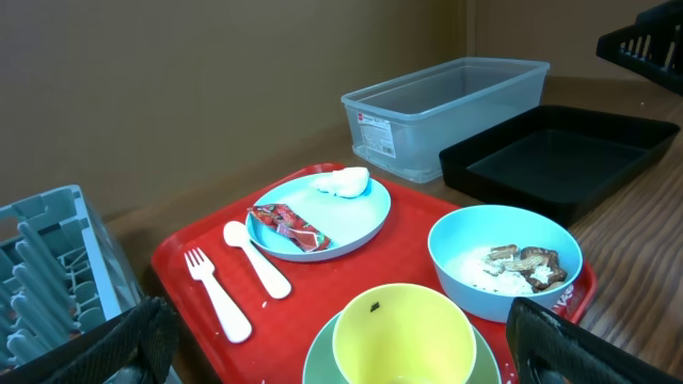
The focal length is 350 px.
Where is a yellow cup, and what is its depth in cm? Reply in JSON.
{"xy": [403, 342], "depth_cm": 22.9}
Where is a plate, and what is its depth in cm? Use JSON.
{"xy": [345, 218], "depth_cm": 44.2}
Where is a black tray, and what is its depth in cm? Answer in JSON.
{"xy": [546, 164], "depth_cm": 48.2}
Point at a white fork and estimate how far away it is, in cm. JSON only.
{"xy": [236, 324], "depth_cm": 31.5}
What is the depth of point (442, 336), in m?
0.216
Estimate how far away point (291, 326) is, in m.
0.309
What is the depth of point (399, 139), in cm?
47.6
